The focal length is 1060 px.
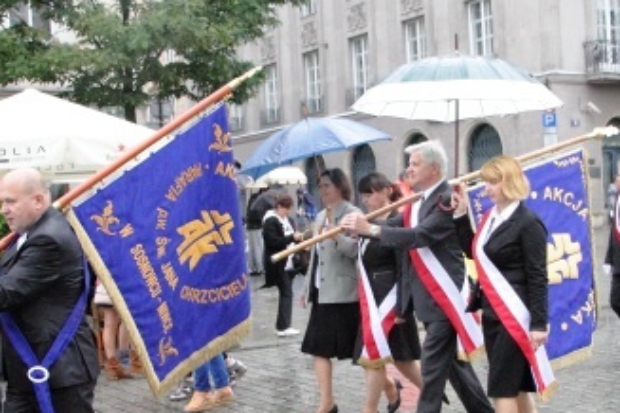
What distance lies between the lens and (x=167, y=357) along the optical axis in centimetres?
543

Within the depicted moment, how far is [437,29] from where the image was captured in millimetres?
33794

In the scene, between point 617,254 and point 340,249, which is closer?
point 340,249

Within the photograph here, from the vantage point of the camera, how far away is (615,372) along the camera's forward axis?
30.6ft

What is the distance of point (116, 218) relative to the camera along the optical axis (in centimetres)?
519

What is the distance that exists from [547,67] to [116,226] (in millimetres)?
26600

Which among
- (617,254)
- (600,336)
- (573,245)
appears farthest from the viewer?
(600,336)

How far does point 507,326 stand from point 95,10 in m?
12.5

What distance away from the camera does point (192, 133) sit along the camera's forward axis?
562 cm

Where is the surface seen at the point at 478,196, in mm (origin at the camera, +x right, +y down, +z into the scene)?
(1111, -67, 6938)

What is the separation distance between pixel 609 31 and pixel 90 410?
2951cm

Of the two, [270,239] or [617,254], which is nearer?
[617,254]

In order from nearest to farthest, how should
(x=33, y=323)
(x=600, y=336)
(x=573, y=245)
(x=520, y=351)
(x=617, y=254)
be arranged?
1. (x=33, y=323)
2. (x=520, y=351)
3. (x=573, y=245)
4. (x=617, y=254)
5. (x=600, y=336)

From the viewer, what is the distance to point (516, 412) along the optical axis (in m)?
5.83

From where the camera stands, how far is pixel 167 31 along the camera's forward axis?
16777 millimetres

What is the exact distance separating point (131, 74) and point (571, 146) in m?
11.9

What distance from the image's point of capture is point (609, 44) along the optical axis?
103ft

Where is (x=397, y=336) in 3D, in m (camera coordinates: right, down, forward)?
(0.59, 0.88, 7.12)

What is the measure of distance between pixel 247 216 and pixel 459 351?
1556 centimetres

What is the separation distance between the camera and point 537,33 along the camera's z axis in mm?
30452

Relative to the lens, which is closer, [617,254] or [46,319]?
[46,319]

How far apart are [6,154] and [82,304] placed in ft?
20.1

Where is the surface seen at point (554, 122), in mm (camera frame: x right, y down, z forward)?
(6663, -2290, 28779)
